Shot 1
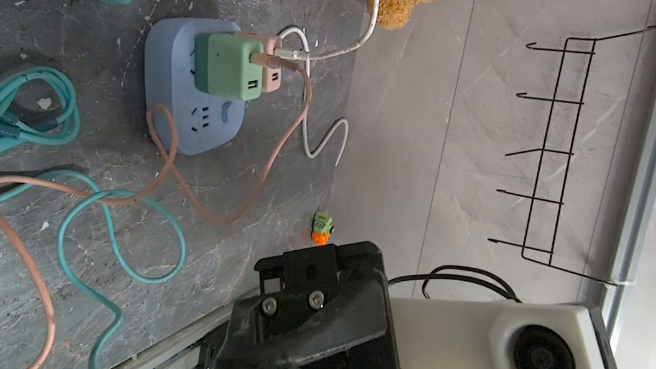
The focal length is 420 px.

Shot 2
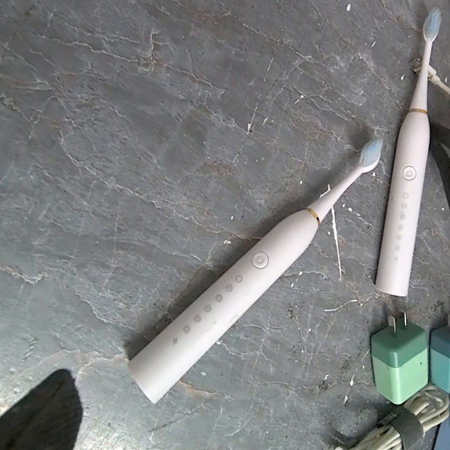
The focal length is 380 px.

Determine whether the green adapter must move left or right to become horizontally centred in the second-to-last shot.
right
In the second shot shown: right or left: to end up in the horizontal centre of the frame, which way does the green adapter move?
left
